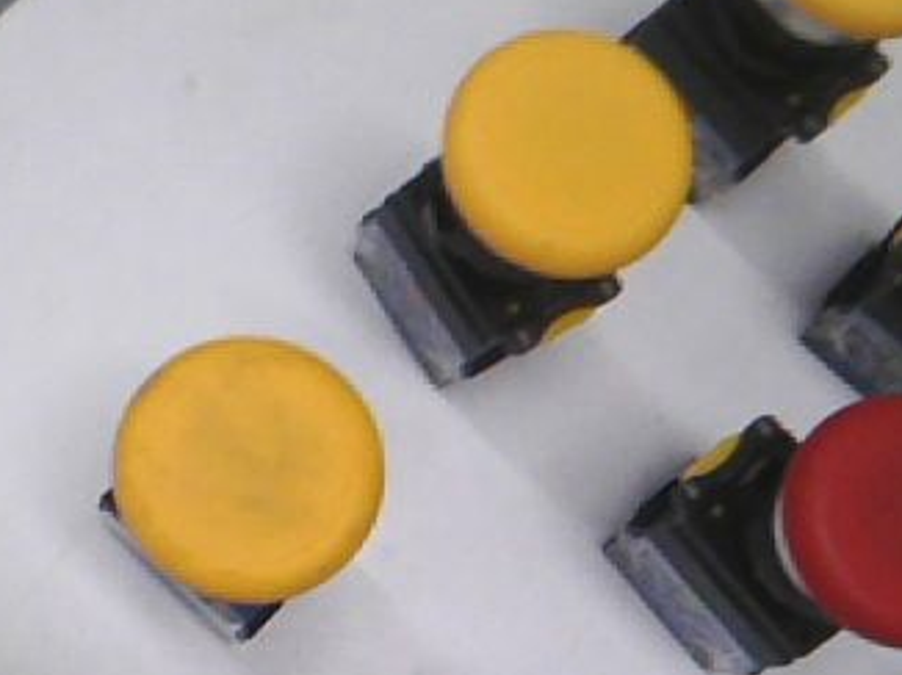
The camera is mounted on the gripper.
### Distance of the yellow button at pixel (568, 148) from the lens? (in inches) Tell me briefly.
The yellow button at pixel (568, 148) sits about 7.9 inches away.

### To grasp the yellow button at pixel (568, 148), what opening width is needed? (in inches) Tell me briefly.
Maybe 1.5 inches.

